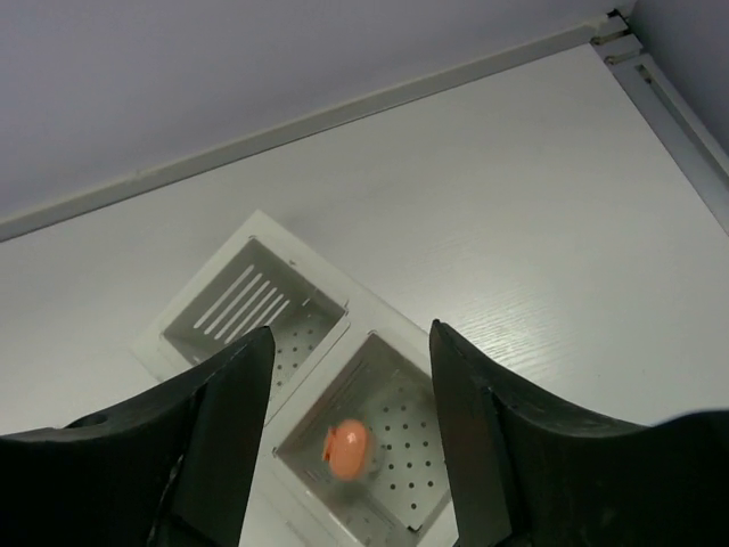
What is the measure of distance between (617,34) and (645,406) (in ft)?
1.233

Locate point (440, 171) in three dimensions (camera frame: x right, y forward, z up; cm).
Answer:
(6.6, 40.5, 9.5)

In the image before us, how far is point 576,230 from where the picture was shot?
36.2 centimetres

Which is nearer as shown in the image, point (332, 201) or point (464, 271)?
point (464, 271)

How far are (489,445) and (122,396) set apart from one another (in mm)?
372

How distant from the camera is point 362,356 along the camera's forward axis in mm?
224

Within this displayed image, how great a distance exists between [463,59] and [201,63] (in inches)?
10.28

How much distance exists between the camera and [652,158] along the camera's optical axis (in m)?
0.377

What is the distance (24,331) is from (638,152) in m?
0.571

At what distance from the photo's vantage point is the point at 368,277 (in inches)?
14.79

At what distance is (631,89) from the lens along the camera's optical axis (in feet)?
1.394

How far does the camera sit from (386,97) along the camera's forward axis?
455mm

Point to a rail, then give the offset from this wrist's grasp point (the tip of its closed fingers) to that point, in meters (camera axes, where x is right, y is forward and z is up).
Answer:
(672,103), offset (0.289, 0.263, 0.180)

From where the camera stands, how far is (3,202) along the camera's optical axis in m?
0.471

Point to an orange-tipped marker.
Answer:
(347, 448)

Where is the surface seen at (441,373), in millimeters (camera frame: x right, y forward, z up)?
(21, 128, -27)

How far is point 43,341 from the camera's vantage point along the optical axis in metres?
0.402

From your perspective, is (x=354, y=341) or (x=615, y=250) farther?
(x=615, y=250)

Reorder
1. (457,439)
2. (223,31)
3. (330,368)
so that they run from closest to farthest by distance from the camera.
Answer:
(457,439) → (330,368) → (223,31)
